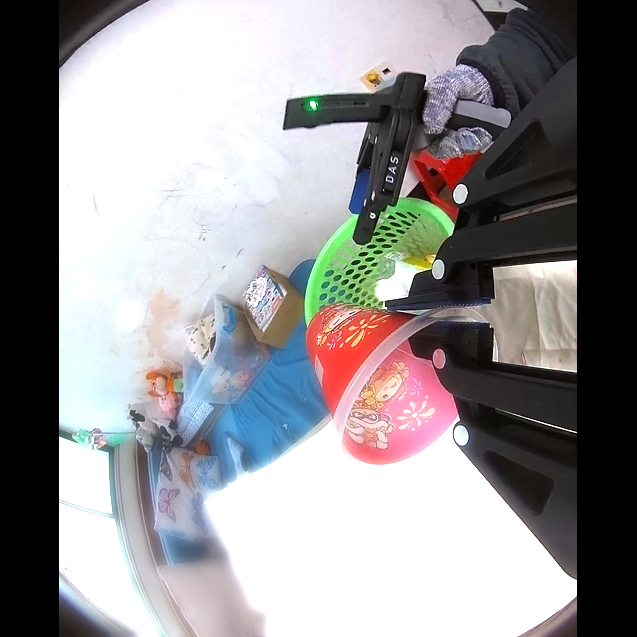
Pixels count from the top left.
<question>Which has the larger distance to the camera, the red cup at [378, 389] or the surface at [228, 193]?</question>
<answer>surface at [228, 193]</answer>
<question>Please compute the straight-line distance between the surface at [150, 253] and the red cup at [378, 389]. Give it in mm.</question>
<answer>980</answer>
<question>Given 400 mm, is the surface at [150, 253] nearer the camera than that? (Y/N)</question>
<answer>N</answer>
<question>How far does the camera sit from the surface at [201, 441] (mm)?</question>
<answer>1208</answer>
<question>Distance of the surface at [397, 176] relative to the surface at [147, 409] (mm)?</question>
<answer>1636</answer>
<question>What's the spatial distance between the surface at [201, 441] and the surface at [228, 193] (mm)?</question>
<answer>1348</answer>
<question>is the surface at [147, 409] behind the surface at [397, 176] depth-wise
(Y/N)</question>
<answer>Y</answer>
